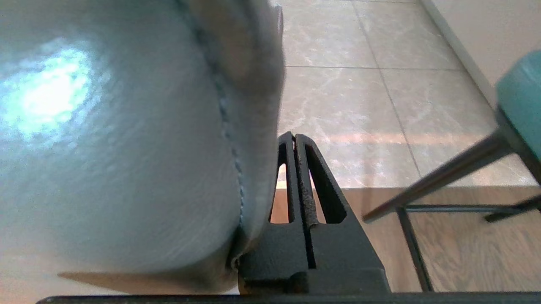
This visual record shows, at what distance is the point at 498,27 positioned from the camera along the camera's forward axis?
119.3 cm

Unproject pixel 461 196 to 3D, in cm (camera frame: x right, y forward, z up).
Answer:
(63.0, 91.3, -14.7)

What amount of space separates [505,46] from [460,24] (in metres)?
0.296

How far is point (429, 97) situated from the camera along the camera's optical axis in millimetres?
1168

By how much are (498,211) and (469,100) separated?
0.560m

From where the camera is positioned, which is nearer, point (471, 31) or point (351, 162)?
point (351, 162)

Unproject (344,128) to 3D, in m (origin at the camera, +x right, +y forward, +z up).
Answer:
(0.270, 1.052, 0.092)

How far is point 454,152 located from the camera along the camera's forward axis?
39.70 inches

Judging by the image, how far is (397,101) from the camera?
1147mm

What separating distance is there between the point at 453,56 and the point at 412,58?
21.6cm

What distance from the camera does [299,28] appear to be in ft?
4.612

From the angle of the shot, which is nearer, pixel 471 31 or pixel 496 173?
pixel 496 173

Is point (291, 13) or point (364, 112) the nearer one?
point (364, 112)

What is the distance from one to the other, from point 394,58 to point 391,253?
36.85 inches

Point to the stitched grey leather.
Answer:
(118, 147)

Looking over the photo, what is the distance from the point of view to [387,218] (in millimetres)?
863

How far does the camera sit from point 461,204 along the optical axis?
0.896 meters

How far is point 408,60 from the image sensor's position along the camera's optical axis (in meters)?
1.299
